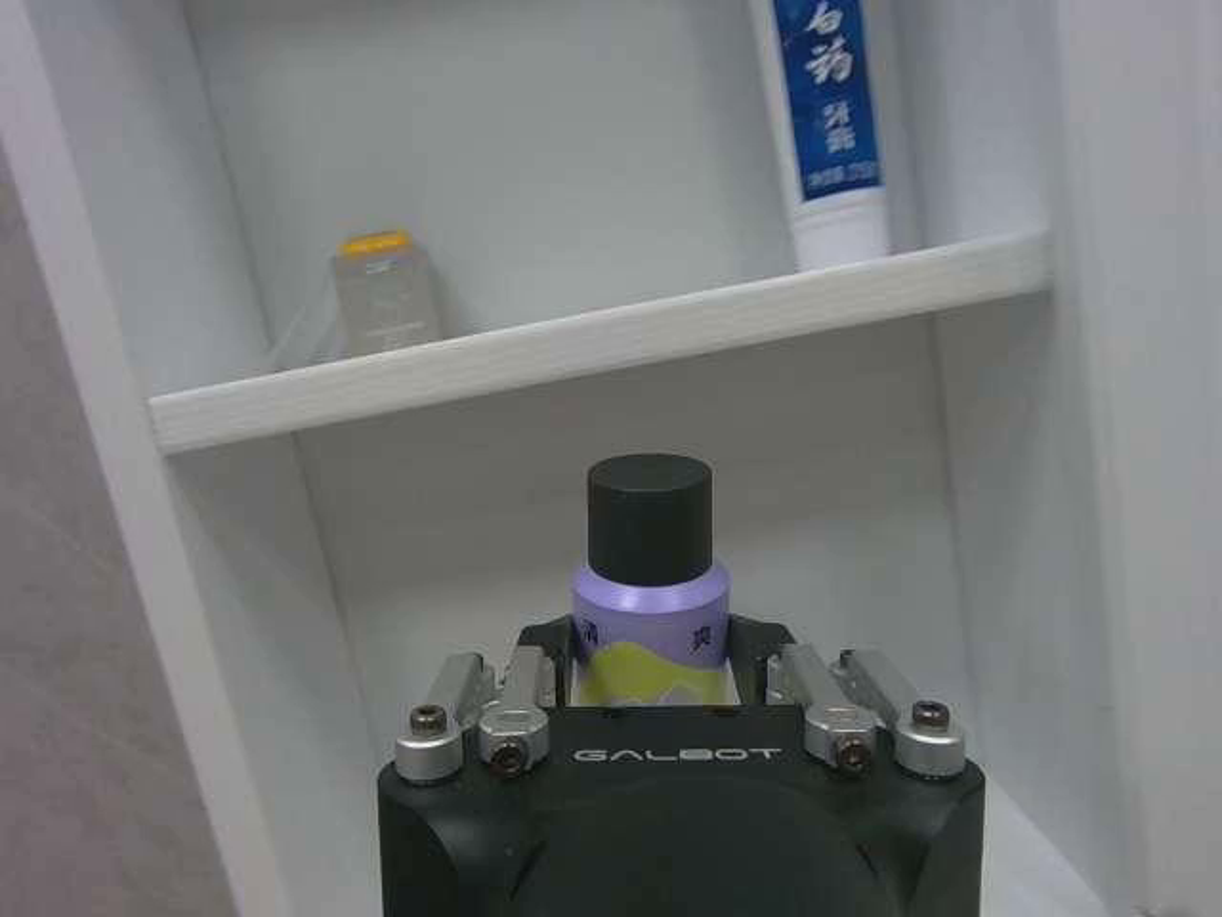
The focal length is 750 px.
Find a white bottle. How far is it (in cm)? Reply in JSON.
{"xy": [812, 39], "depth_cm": 23.8}
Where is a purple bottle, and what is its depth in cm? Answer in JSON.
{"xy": [652, 591], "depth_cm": 19.6}
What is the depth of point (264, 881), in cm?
23.1
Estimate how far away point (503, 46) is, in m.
0.281
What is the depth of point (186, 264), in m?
0.247
